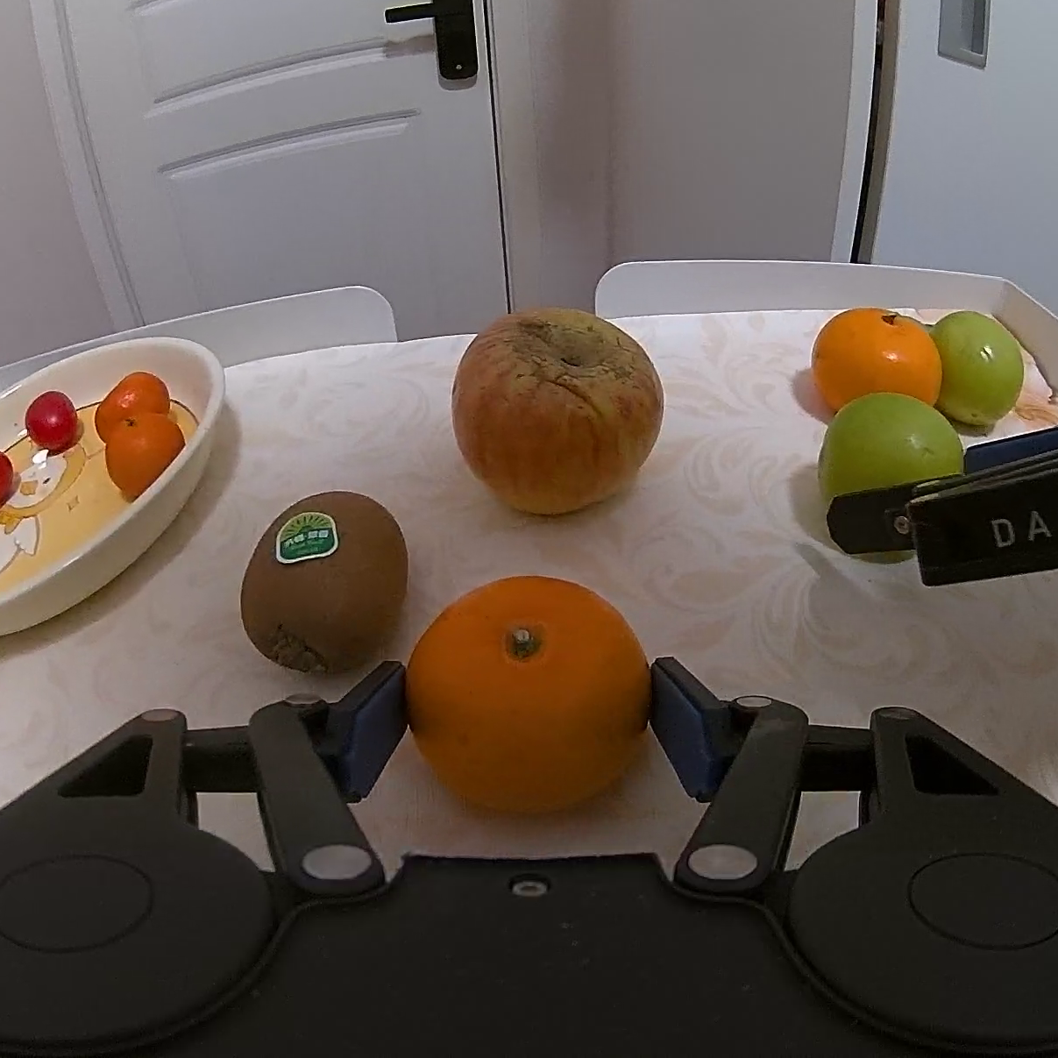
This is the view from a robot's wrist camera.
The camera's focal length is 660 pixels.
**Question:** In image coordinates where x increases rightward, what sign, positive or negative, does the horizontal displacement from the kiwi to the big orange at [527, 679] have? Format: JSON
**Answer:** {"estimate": "positive"}

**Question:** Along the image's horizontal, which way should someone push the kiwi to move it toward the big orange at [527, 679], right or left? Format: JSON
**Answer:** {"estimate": "right"}

